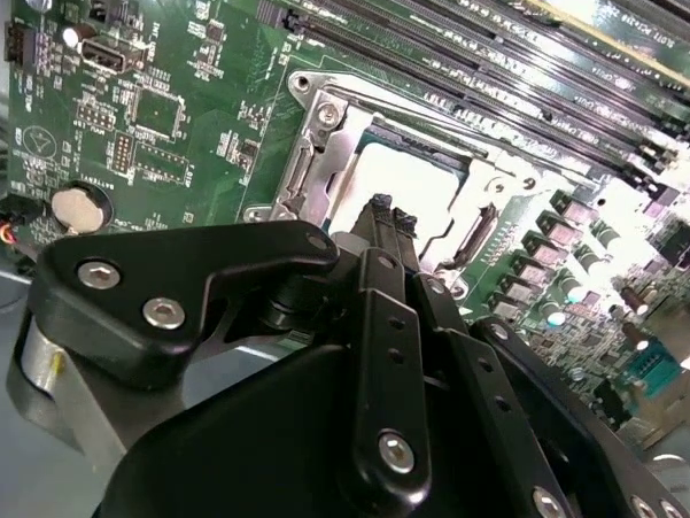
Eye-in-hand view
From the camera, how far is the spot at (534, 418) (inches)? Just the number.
4.0
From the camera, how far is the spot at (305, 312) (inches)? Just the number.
4.3
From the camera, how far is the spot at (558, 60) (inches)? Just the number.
6.0
